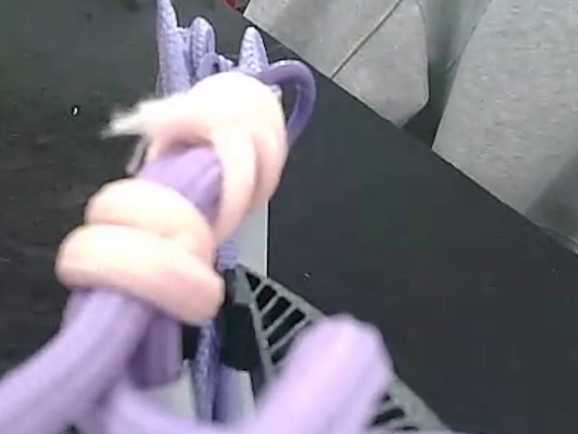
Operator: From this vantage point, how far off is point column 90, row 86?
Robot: 0.50m
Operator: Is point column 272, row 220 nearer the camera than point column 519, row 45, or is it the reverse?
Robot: point column 272, row 220
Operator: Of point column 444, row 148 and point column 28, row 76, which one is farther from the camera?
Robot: point column 444, row 148
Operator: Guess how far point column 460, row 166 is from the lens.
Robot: 0.71m
